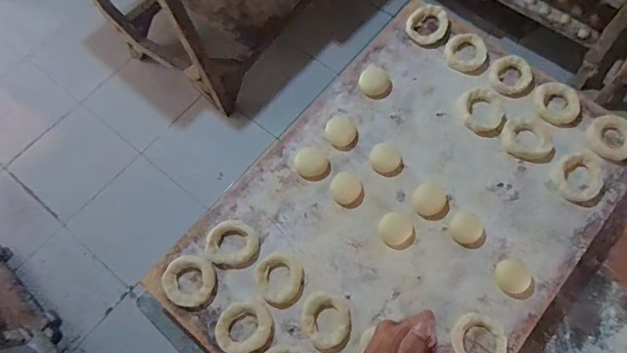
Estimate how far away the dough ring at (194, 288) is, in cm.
51.8
